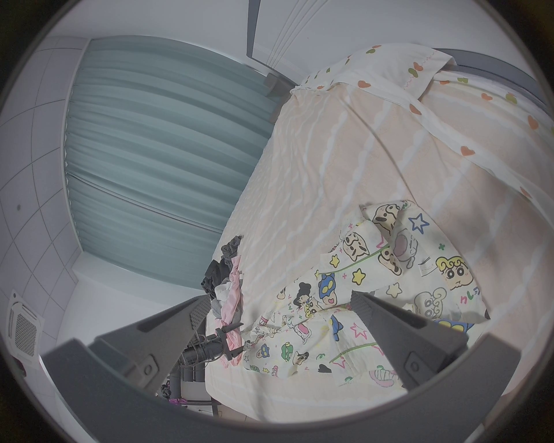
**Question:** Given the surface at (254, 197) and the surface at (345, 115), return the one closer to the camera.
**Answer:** The surface at (345, 115).

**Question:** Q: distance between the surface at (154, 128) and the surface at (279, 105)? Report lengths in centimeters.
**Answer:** About 117.3 cm.

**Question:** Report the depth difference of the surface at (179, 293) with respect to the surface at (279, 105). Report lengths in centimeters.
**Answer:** About 110.0 cm.

